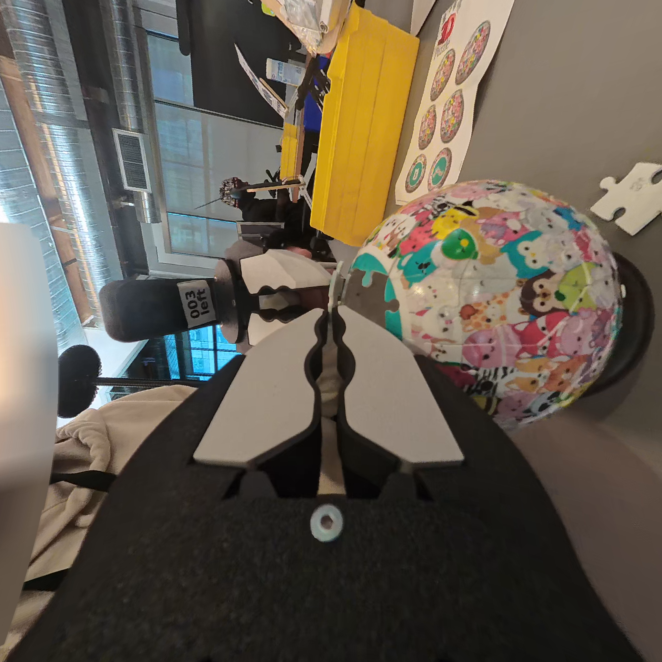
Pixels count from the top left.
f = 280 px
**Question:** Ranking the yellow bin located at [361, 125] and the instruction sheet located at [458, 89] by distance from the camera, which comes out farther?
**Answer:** yellow bin

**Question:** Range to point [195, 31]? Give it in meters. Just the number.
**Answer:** 2.709

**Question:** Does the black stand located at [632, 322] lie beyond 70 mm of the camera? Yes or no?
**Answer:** Yes

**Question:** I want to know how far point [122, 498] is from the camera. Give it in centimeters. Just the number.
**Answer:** 5.6

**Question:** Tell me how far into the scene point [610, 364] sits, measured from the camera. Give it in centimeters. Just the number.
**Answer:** 14.1

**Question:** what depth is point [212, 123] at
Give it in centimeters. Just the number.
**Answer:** 425.0

